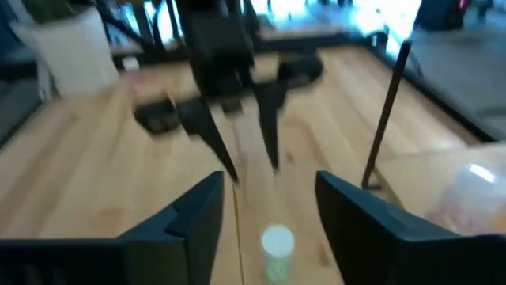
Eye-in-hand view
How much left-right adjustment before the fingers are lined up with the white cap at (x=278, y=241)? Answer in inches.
right by 0.4

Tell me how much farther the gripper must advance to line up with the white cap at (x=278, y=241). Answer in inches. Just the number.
2.6

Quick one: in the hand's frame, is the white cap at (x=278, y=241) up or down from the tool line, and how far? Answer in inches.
down by 3.5

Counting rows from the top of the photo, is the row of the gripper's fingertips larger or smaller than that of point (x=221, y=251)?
smaller

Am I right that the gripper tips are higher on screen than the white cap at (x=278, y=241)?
yes

